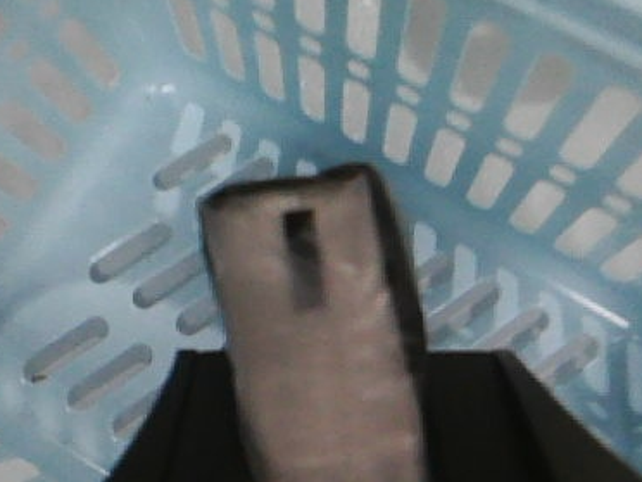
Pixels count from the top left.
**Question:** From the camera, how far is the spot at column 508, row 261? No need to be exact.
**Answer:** Approx. 14 inches

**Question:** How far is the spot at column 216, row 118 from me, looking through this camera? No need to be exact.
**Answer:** Approx. 15 inches

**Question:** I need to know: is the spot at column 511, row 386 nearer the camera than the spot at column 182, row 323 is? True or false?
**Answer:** True

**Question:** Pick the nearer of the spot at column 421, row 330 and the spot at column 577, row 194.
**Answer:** The spot at column 421, row 330

